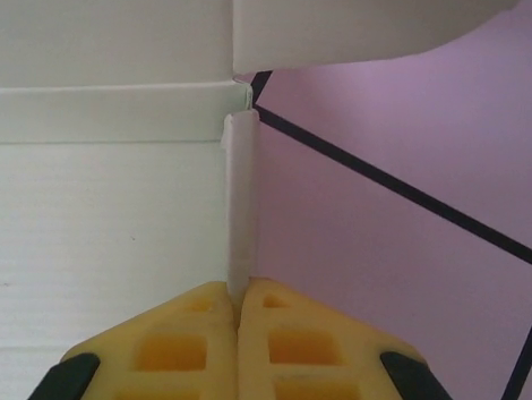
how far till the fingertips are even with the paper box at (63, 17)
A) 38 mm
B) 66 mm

B

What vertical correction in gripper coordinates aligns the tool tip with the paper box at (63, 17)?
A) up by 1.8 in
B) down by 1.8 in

A

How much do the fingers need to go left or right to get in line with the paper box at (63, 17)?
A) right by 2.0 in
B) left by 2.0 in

B

